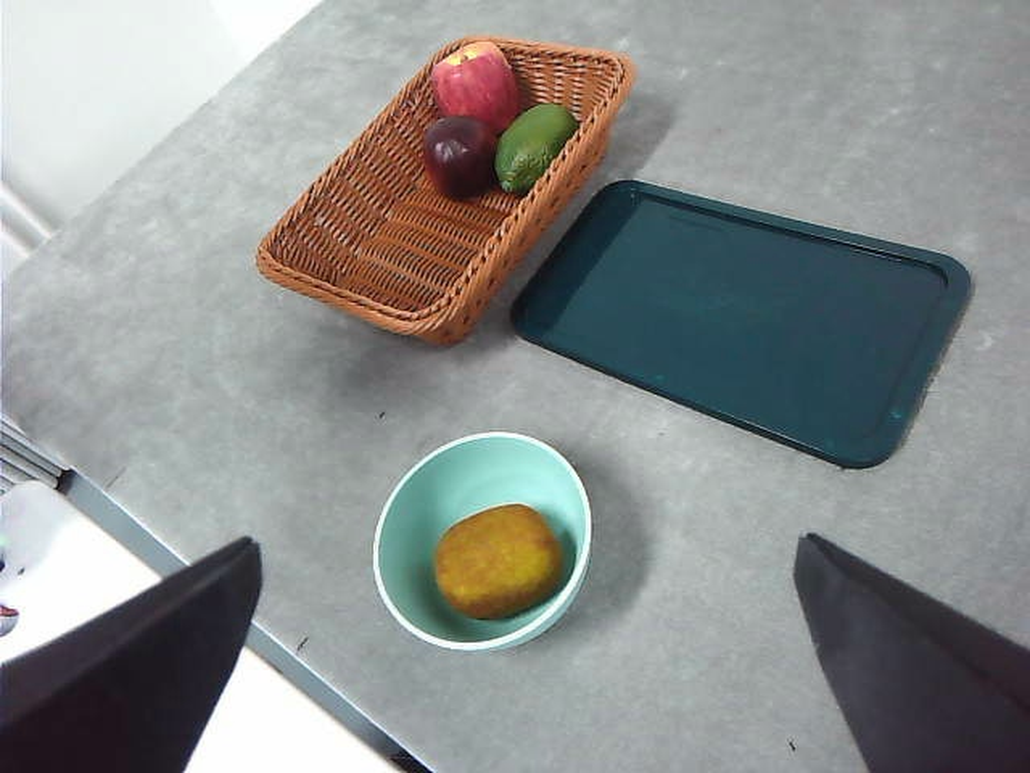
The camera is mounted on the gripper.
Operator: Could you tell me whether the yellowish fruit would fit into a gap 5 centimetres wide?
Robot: no
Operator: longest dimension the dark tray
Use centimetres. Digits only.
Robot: 27
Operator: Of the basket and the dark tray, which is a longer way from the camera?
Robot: basket
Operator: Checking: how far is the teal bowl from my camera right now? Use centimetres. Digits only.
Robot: 41
